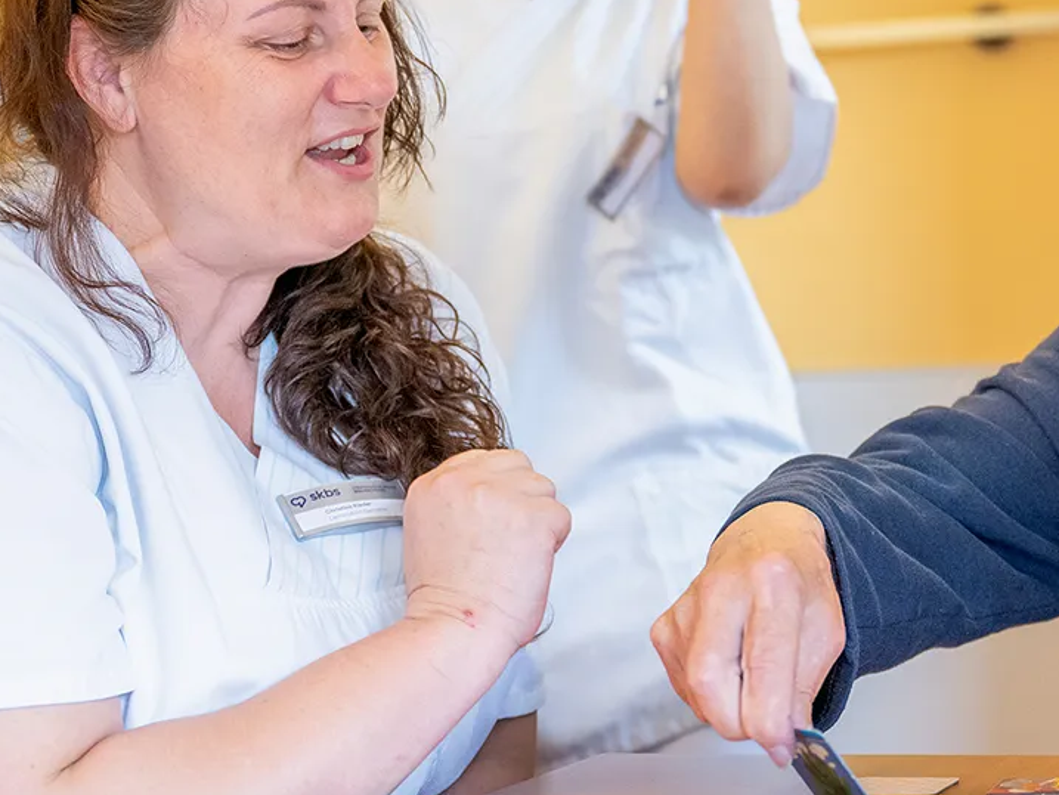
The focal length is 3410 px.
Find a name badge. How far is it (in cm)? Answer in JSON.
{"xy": [343, 506], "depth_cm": 216.1}
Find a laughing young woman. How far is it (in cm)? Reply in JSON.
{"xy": [606, 123], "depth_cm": 274.9}
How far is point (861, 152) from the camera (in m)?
3.59
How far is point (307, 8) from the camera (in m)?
2.17
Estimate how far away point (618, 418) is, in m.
2.69
